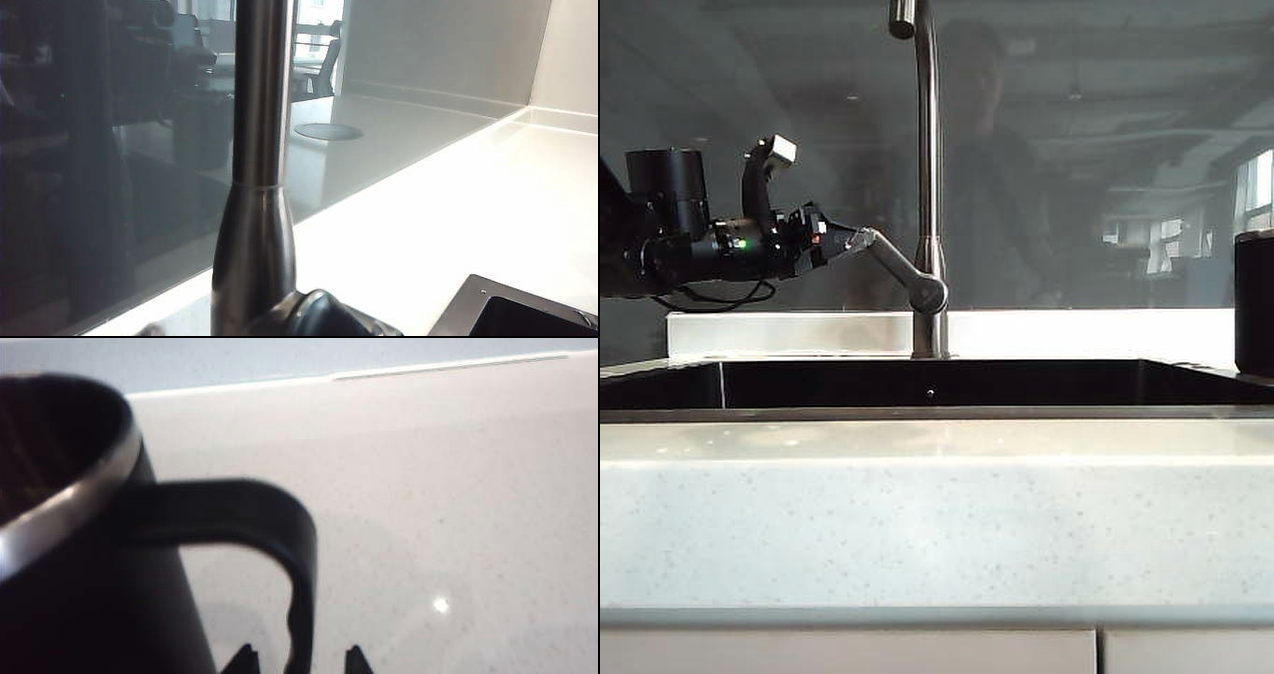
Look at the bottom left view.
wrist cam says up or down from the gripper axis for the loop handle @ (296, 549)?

Up

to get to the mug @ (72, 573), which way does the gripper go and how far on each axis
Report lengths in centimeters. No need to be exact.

3 cm left, 3 cm up, 1 cm back

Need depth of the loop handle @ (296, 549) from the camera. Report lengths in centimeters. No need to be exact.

8 cm

